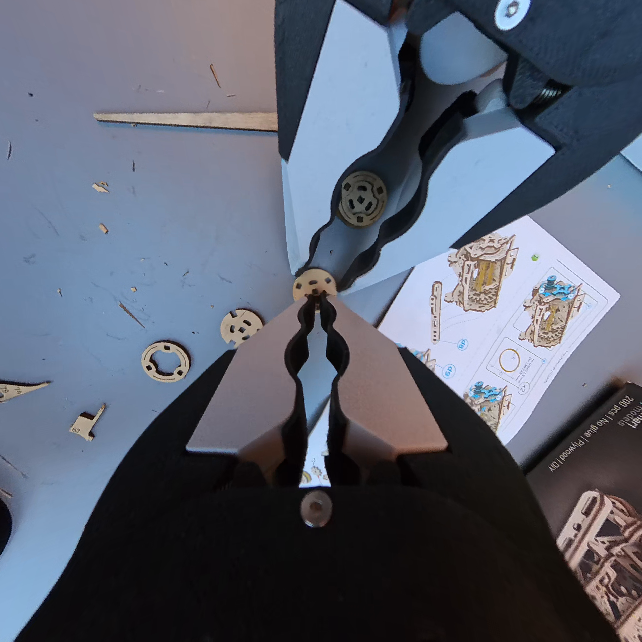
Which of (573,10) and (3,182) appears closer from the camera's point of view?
(573,10)

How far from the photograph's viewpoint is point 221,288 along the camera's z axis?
0.492 ft

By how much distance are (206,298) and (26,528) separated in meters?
0.21

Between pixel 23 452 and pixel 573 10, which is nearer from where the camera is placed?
pixel 573 10

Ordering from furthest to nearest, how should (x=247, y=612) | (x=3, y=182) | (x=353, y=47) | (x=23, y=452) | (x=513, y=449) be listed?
1. (x=513, y=449)
2. (x=23, y=452)
3. (x=3, y=182)
4. (x=353, y=47)
5. (x=247, y=612)

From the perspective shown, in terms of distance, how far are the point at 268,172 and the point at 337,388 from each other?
0.11 metres

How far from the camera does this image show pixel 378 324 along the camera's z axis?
0.17 metres

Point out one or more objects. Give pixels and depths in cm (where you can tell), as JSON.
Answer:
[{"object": "tiny wooden pin", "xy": [316, 307]}, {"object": "black box", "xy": [591, 486], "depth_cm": 18.8}]

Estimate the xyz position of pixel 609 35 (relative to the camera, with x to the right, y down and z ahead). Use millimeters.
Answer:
(58, -57, 54)

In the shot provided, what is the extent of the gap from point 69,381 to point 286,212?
159mm

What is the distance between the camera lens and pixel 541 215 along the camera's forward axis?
6.29 inches

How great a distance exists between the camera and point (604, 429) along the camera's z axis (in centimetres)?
19.6

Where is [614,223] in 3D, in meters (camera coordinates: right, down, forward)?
(0.182, -0.061, 0.167)

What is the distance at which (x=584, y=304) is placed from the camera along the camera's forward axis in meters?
0.18

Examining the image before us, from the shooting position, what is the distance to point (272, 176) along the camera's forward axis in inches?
5.35

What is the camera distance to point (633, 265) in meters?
0.18

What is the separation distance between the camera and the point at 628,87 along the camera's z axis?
6.2cm

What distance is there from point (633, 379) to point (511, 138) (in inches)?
10.03
